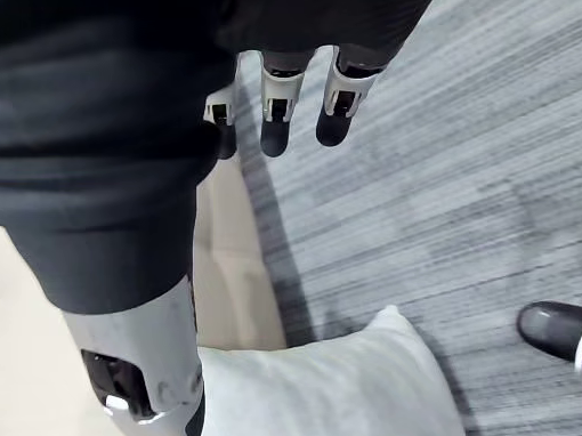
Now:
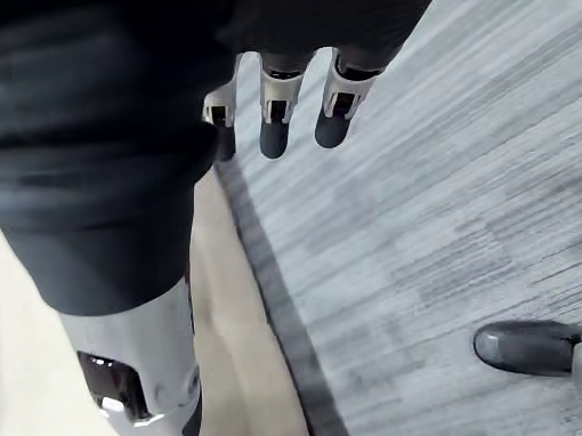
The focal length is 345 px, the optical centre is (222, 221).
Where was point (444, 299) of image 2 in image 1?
[454, 258]
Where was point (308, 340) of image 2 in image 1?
[302, 287]
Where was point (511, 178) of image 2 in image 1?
[547, 143]
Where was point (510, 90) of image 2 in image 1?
[561, 52]
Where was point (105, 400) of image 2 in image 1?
on the gripper
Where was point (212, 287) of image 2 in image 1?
[213, 220]
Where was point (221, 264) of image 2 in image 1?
[223, 199]
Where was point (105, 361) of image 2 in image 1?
on the gripper
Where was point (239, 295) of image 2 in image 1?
[237, 233]
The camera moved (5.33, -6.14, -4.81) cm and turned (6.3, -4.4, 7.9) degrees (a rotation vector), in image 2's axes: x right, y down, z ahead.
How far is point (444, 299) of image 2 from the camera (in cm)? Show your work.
In image 1: (454, 258)
Lens distortion: small
Corrected for the turn = (454, 258) rotated by (-6.3, 4.4, -7.9) degrees = (504, 263)
Parallax in x = 504 − 444 = 60 px
Pixels from centre = 504 − 222 = 282 px
Depth = (focal length × move right − pixels from centre × move ahead) ÷ parallax = (345 × 5.33 − 282 × (-4.81)) ÷ 60 = (1838.85 − (-1356.42)) ÷ 60 = 3195.27 ÷ 60 = 53.3 cm
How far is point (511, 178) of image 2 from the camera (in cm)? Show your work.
In image 1: (547, 143)
Lens distortion: small
Corrected for the turn = (547, 143) rotated by (-6.3, 4.4, -7.9) degrees = (579, 130)
Parallax in x = 579 − 511 = 68 px
Pixels from centre = 579 − 222 = 357 px
Depth = (focal length × move right − pixels from centre × move ahead) ÷ parallax = (345 × 5.33 − 357 × (-4.81)) ÷ 68 = (1838.85 − (-1717.17)) ÷ 68 = 3556.02 ÷ 68 = 52.3 cm
